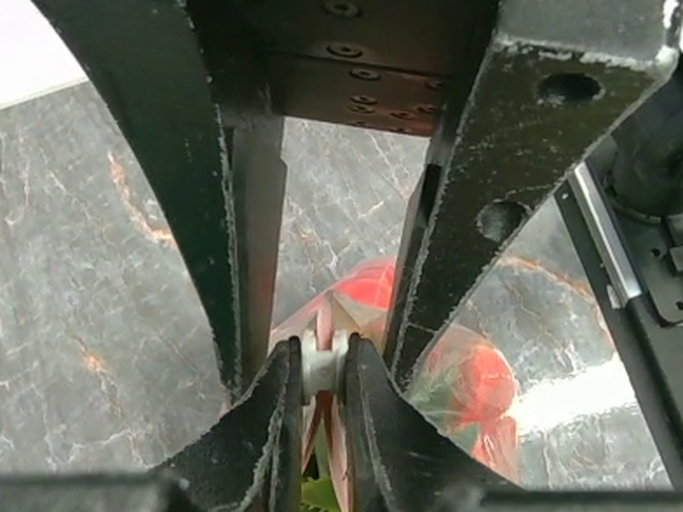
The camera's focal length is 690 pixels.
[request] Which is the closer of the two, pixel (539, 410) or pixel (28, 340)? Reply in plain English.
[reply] Between pixel (28, 340) and pixel (539, 410), the nearer to the camera turns out to be pixel (539, 410).
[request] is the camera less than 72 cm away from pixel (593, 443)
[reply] yes
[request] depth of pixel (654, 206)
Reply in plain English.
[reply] Looking through the camera, pixel (654, 206) is about 46.1 cm away.
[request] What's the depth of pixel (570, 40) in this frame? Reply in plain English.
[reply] Looking through the camera, pixel (570, 40) is about 7.8 cm away.
